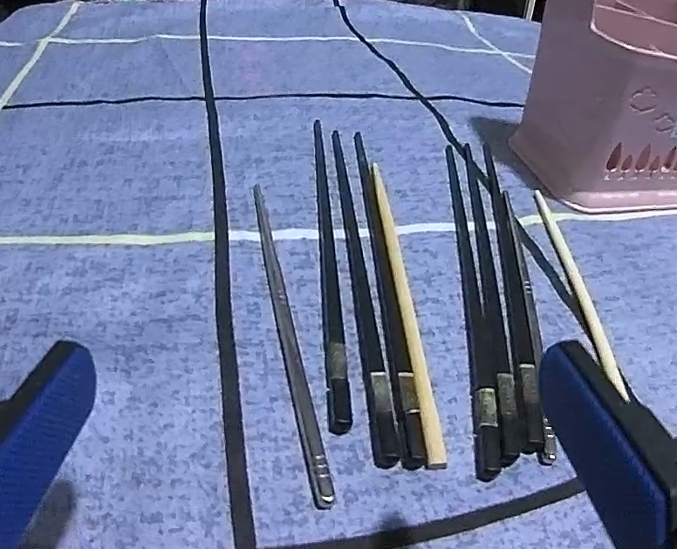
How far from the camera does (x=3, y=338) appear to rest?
0.19 meters

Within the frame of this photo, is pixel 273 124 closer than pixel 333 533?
No

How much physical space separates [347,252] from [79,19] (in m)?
0.45

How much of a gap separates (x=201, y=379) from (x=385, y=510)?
81 millimetres

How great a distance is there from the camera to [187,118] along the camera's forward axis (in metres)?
0.34

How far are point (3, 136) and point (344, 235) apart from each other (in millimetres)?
230

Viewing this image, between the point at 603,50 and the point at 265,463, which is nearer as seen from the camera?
the point at 265,463

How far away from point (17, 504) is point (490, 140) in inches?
14.20

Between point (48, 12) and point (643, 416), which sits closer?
point (643, 416)

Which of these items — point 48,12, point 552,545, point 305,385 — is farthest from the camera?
point 48,12

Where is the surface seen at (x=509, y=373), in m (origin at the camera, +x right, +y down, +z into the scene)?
(0.070, 0.042, 0.211)

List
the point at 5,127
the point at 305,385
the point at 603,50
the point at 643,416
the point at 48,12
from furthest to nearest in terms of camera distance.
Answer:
1. the point at 48,12
2. the point at 5,127
3. the point at 603,50
4. the point at 305,385
5. the point at 643,416

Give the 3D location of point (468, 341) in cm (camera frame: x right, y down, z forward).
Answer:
(5.5, 2.9, 22.4)

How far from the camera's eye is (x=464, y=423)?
19.4 cm

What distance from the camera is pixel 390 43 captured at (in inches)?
20.04

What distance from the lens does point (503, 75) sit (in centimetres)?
48.4

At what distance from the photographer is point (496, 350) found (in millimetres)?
220

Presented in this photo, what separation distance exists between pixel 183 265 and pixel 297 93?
202 millimetres

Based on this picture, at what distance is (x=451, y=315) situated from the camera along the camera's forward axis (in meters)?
0.23

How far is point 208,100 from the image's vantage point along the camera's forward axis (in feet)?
1.19

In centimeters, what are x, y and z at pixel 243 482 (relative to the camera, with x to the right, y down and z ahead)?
(-3.0, 6.9, 16.5)

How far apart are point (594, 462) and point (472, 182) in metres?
0.25

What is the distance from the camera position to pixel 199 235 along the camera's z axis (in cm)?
25.2
